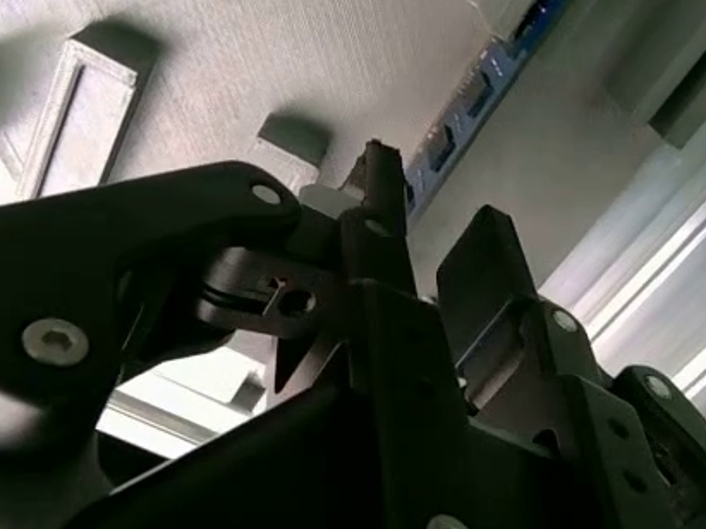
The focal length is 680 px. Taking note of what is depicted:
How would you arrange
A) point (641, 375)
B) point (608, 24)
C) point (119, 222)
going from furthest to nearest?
point (608, 24) > point (641, 375) > point (119, 222)

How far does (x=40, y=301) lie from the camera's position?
0.076 metres

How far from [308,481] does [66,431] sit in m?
0.025

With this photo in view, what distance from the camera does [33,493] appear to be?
68 millimetres

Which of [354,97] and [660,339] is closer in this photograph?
[354,97]

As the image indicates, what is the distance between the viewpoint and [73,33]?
0.164 meters

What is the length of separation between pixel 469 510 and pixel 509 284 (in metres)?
0.065

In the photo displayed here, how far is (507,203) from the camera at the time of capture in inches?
7.14

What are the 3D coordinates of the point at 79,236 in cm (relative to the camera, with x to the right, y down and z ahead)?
(-3.5, -0.4, 8.8)

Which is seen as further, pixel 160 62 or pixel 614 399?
pixel 160 62

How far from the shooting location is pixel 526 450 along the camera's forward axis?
9.1cm

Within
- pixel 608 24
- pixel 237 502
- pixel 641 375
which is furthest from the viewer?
pixel 608 24

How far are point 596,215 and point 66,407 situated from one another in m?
0.150

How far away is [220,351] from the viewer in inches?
8.71

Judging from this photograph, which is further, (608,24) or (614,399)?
(608,24)

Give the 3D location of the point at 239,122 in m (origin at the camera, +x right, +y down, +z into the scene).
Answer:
(-0.029, -0.036, 0.173)

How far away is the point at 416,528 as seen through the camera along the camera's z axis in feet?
0.216

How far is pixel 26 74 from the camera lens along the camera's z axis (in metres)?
0.170

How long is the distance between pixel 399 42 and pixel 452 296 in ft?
0.201

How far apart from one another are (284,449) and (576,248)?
13.8cm

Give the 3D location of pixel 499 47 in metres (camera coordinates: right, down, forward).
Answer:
(0.032, -0.048, 0.147)

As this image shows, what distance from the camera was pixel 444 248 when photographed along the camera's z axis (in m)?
0.190
